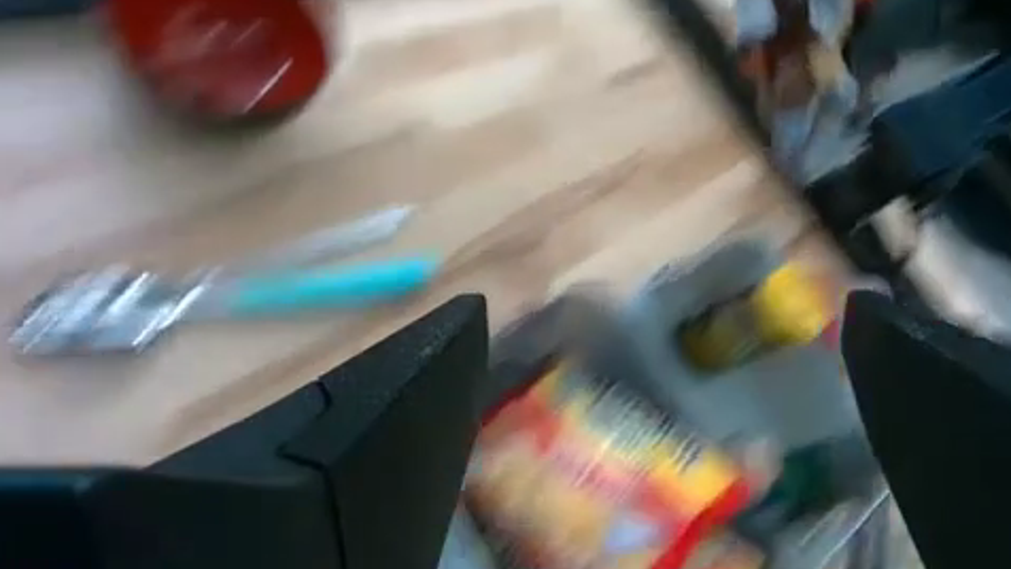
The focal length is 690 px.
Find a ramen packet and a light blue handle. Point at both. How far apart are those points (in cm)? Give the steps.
Ramen packet: pixel (604, 491), depth ≈ 33.8 cm
Light blue handle: pixel (349, 287), depth ≈ 38.9 cm
Difference in the image plane ≈ 17.2 cm
Depth difference = 38.9 - 33.8 = 5.1 cm
Straight-line distance = √(difference in the image plane² + depth difference²) = √(17.2² + 5.1²) = 17.9 cm
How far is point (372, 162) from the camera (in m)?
0.449
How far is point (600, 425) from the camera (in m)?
0.374
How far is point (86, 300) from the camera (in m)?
0.307
